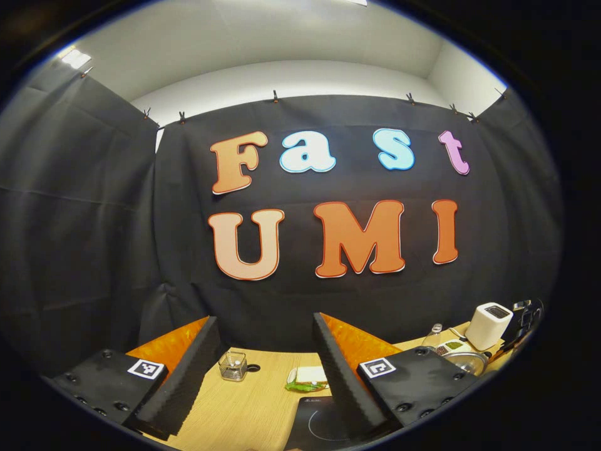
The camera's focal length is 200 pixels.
deeper of the point at (x=413, y=134) and the point at (x=246, y=364) ... point at (x=413, y=134)
distance from the point at (x=218, y=232) to the point at (x=413, y=134) (cm) ... 96.9
direct distance the point at (x=253, y=188)–the point at (x=308, y=327) (cm) ... 64.4
est. distance the point at (x=246, y=364) to the point at (x=230, y=279) (cm) ... 39.0
the point at (x=230, y=279) camera range (cm) ... 71.5
